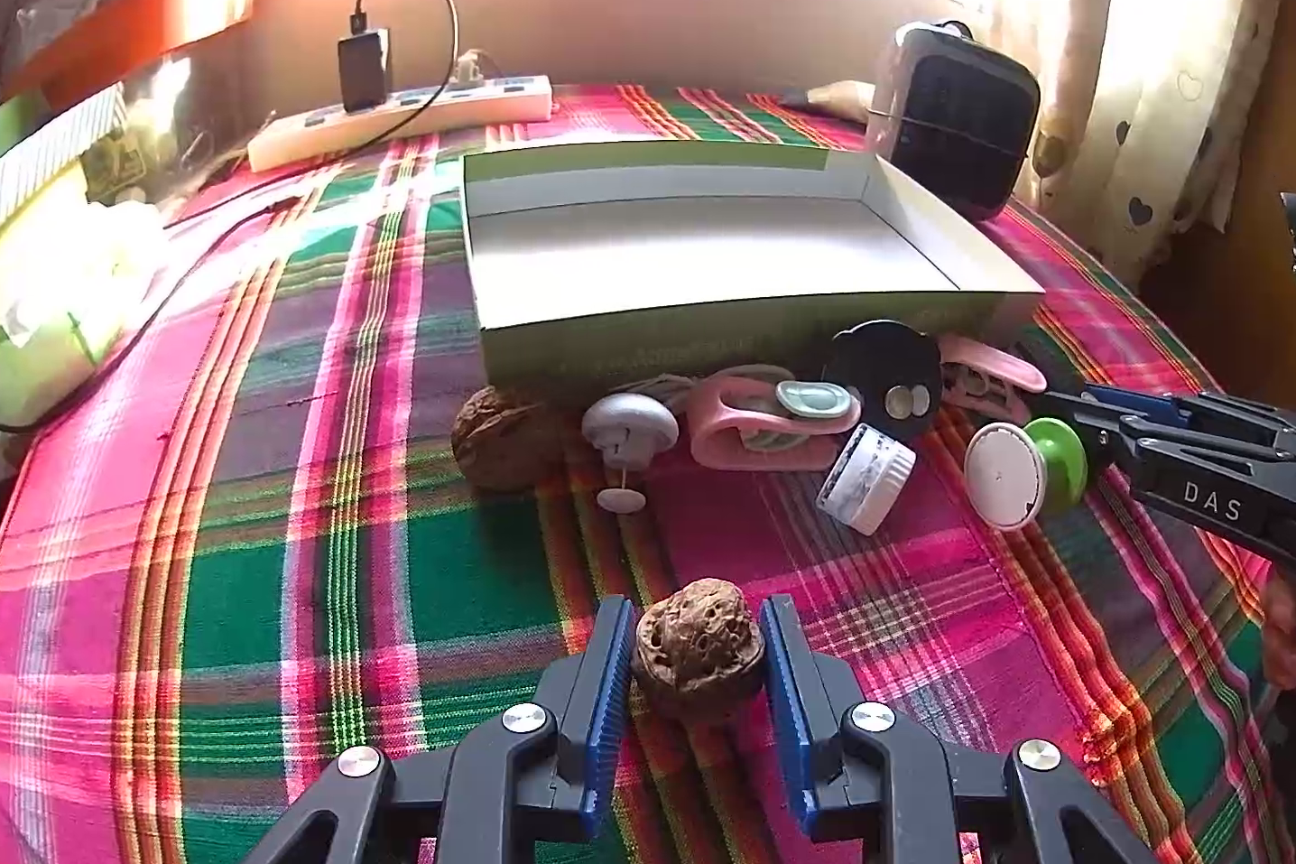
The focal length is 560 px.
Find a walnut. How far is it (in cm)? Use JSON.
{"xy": [701, 645], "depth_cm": 9.9}
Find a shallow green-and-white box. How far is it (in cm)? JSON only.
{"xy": [615, 262], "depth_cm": 22.1}
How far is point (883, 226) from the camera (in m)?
0.293
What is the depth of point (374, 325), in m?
0.181
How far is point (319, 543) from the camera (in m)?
0.126
